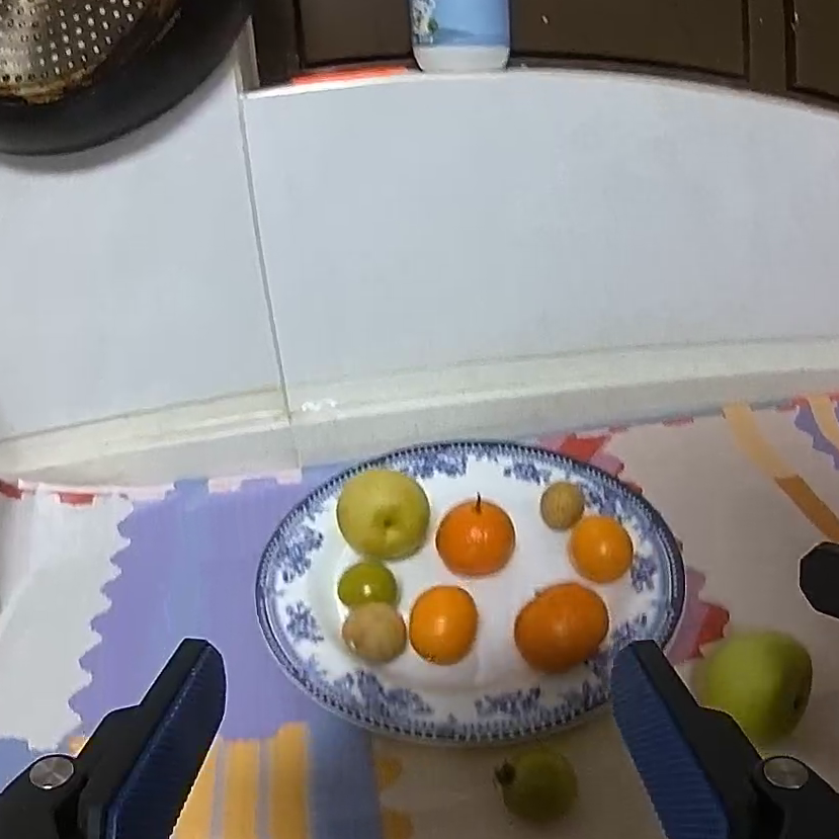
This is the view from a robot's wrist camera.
1. Does the blue-patterned plate seen at (484, 699) stay within the width that fits between gripper fingers opened to 100 mm? Answer in JSON.
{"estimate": false}
2. Can you tell me if the blue-patterned plate seen at (484, 699) is right or left of the green fruit seen at (759, 676) in this shot? Answer in JSON.
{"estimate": "left"}
3. right or left: where does the green fruit seen at (759, 676) have to go to get to the strainer seen at (0, 42)? Answer in JSON.
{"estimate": "left"}
4. On the screen, to get to the green fruit seen at (759, 676), which vertical direction does the strainer seen at (0, 42) need to take? Answer in JSON.
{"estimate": "down"}
